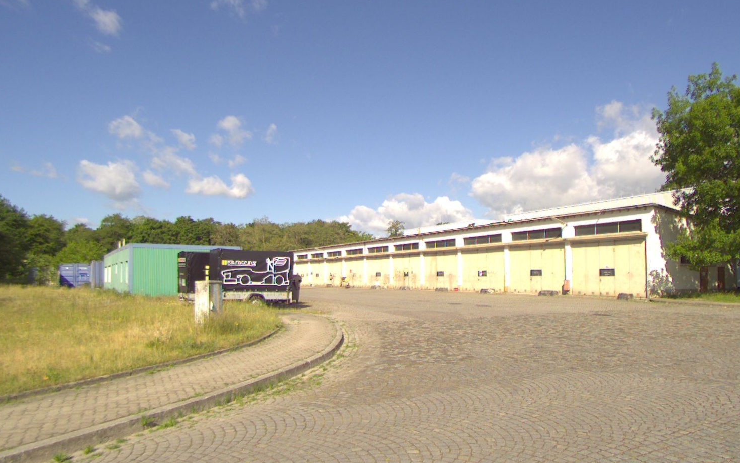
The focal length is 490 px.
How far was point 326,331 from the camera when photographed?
1182 cm

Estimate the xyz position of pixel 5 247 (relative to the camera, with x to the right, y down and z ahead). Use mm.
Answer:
(-55666, 2271, 74338)

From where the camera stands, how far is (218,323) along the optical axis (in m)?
10.0

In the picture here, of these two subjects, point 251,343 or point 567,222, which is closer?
point 251,343

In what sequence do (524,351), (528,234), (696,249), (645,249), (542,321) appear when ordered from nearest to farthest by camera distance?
1. (524,351)
2. (542,321)
3. (696,249)
4. (645,249)
5. (528,234)

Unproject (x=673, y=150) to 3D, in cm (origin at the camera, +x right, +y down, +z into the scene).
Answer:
(1813, -465, 3019)

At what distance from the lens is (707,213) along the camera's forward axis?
27.4m

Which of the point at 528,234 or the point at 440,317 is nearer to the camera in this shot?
the point at 440,317

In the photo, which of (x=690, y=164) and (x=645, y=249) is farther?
(x=645, y=249)

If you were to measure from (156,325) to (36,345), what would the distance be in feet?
6.01

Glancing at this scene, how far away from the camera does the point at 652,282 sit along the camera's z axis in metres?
30.6

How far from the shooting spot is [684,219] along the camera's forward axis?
32676mm

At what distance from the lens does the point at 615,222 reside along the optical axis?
108ft

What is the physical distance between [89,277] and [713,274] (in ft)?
154

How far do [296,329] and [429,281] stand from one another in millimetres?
39021

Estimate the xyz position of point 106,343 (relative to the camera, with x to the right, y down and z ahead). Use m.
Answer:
(-4.18, 1.70, 7.67)

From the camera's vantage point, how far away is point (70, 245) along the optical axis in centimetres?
6005

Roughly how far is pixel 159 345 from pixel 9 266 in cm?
8874

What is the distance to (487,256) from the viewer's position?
43.0 metres

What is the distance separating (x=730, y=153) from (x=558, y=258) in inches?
469

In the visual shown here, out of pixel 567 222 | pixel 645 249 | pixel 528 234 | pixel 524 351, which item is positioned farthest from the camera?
pixel 528 234

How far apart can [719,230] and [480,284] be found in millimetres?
16940

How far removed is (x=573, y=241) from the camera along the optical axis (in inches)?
1401
